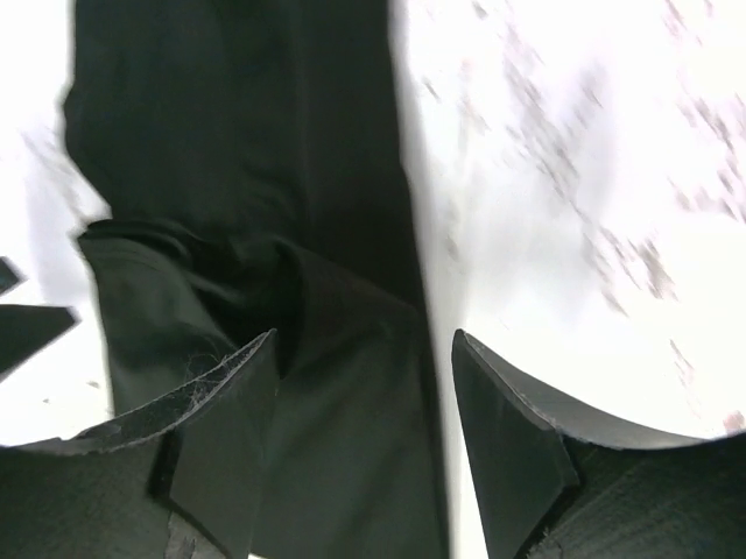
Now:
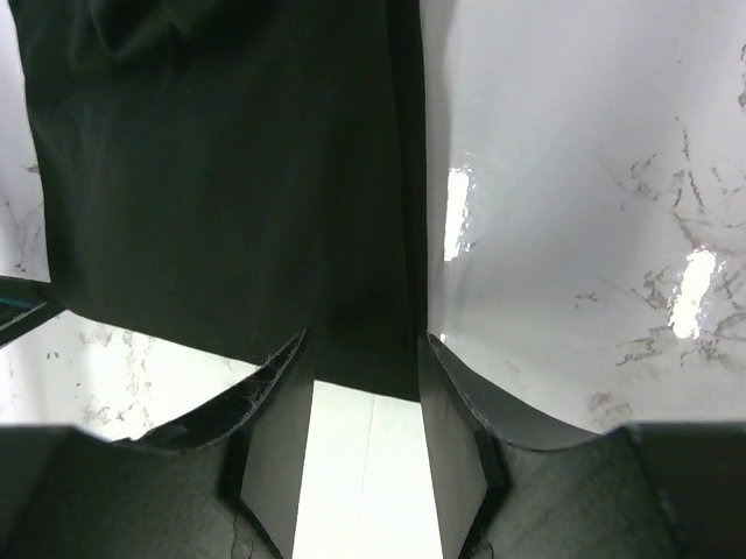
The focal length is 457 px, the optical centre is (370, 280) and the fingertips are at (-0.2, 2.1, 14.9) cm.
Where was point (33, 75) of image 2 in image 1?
[118, 335]
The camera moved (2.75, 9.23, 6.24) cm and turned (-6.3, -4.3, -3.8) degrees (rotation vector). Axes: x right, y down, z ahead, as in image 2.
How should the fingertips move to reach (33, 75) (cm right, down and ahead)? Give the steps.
In image 1: (118, 335)
Lens distortion: small
With the camera's turn undone = (118, 335) rotated by (6.3, 4.3, 3.8) degrees = (161, 268)
Disparity in y = 268 - 75 = 193 px
Pixels from centre = 268 - 280 = -12 px
Depth = (focal length · move down - pixels from centre · move ahead) / disparity = (457 · 9.23 - (-12) · 6.24) / 193 = (4218.11 - (-74.88)) / 193 = 4292.99 / 193 = 22.2 cm
Right of the camera ≈ -16.6 cm
Down from the camera ≈ -10.1 cm
Offset = (right, down, depth) - fingertips = (-16.6, -10.1, 22.2) - (-0.2, 2.1, 14.9) = (-16.4, -12.2, 7.3) cm
Would closing now pinch that exact spot? no
